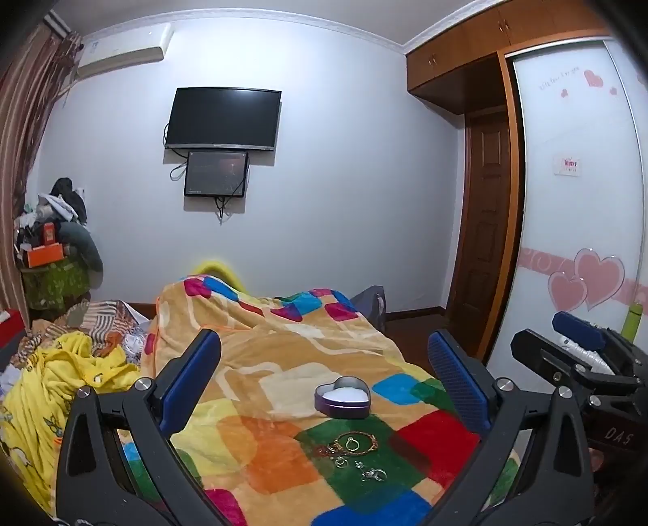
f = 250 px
Is the wooden door at column 482, row 227 farther from the camera than the purple heart-shaped tin at column 342, row 397? True or false?

true

hey which is further back, the colourful blanket at column 264, row 365 or the TV at column 222, row 119

TV

Which object lies further away from the lens, the spot at pixel column 203, row 304 or the spot at pixel column 166, row 248?

spot at pixel column 166, row 248

Distance, the wooden door at column 482, row 227 to the colourful blanket at column 264, row 365 in centimeters?

208

Depth estimate for the spot at pixel column 467, row 191, please. Measure in centimeters.

197

If you stretched a string from the purple heart-shaped tin at column 342, row 397 straight to the TV at column 222, row 119, how long would it be in centimeters?

159

Quick one: depth of the spot at pixel column 294, row 232 in centimeters?

168

What's the distance from my viewpoint to the spot at pixel column 226, row 345 in centimeters?

59

